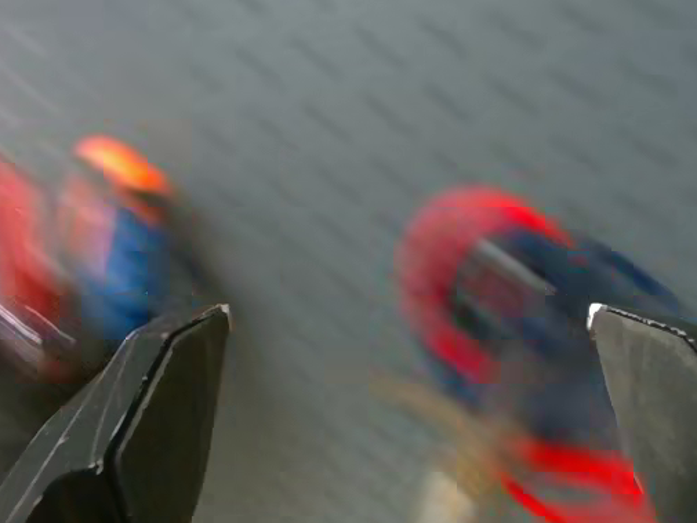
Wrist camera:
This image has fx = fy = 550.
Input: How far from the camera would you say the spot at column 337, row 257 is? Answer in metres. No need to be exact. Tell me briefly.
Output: Roughly 0.26 m from the viewpoint.
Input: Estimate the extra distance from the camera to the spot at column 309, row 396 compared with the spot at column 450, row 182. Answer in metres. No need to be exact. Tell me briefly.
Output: Estimated 0.06 m.
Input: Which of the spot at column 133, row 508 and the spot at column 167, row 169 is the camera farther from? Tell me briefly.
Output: The spot at column 167, row 169 is deeper.
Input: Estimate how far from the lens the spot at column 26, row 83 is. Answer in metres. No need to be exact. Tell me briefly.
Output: The depth is 0.26 m.
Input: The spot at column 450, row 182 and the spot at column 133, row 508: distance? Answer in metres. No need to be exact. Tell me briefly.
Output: The distance is about 0.20 m.
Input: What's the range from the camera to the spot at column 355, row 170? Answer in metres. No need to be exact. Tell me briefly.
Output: 0.25 m from the camera.
